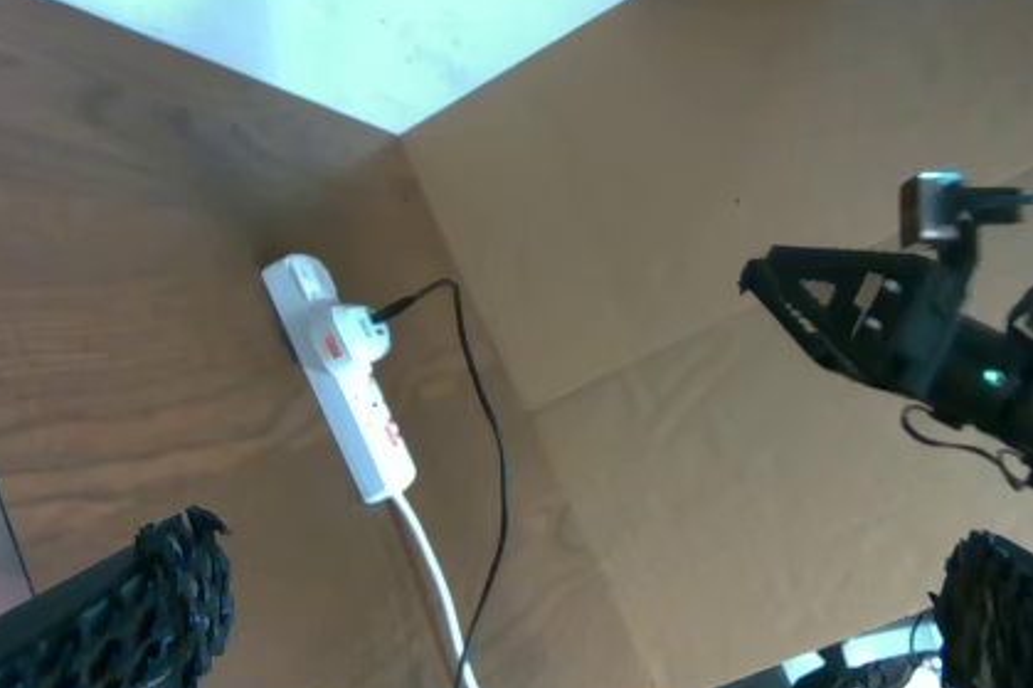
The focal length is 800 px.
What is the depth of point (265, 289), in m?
0.638
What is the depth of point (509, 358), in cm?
105.6
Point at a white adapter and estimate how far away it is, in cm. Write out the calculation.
Position in the image: (338, 339)
Edge pixels: (300, 255), (408, 485)
Size in pixels = sqrt((408 - 300)^2 + (485 - 255)^2) = 254 px
Physical size: about 20.4 cm
Depth = focal length * physical size / size in pixels = 800 * 20.4 / 254 = 64.3 cm
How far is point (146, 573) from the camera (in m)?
0.086
